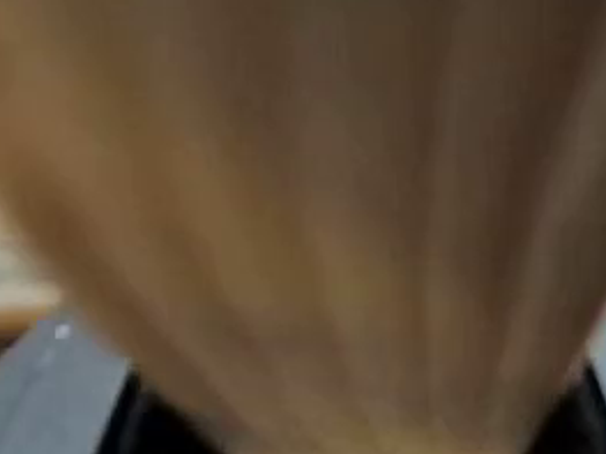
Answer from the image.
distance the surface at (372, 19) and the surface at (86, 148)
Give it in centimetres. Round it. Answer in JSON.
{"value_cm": 2}
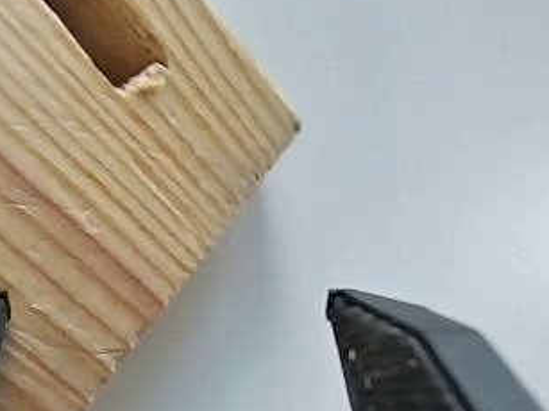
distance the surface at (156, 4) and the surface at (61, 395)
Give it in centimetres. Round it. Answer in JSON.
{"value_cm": 8}
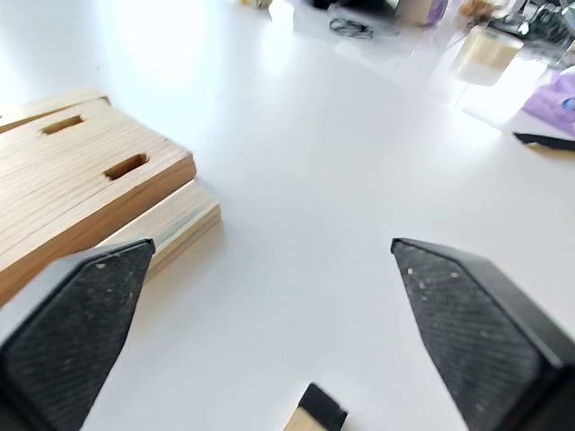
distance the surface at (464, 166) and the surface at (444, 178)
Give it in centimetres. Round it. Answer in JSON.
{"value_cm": 4}
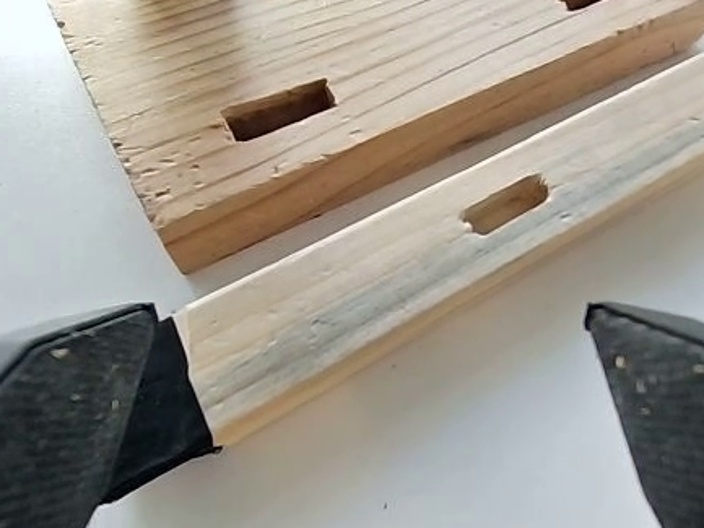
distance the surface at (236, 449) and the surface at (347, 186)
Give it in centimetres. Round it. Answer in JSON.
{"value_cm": 8}
